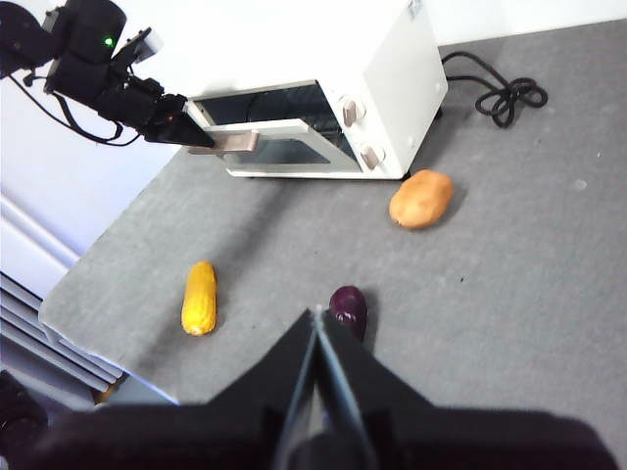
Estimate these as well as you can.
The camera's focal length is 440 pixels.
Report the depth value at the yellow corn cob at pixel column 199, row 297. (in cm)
Maybe 62.6 centimeters.
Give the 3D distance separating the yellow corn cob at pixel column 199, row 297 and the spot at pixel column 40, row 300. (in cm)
approx 111.0 centimeters
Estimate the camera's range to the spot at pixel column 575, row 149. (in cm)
The depth is 55.4 centimeters.
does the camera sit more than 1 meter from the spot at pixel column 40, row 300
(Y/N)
Y.
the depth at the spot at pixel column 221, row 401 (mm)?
I'd say 79 millimeters.
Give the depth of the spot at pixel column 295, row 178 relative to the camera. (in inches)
The depth is 30.6 inches.
